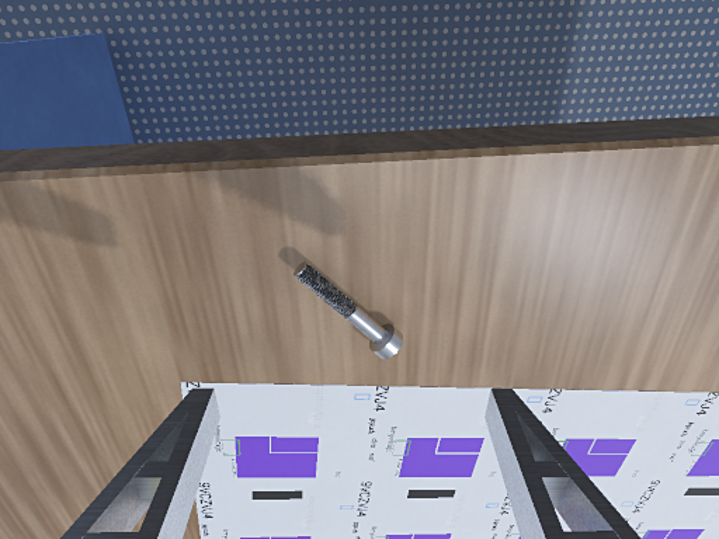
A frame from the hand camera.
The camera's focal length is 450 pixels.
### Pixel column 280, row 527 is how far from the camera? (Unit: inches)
Roughly 8.5 in

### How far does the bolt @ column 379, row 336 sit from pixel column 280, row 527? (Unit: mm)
Roughly 127 mm

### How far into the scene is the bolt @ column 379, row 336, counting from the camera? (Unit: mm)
Roughly 151 mm

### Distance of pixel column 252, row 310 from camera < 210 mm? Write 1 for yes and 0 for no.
1

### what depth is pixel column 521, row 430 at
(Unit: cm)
Roughly 9.4 cm

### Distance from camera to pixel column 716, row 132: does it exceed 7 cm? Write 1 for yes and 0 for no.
1

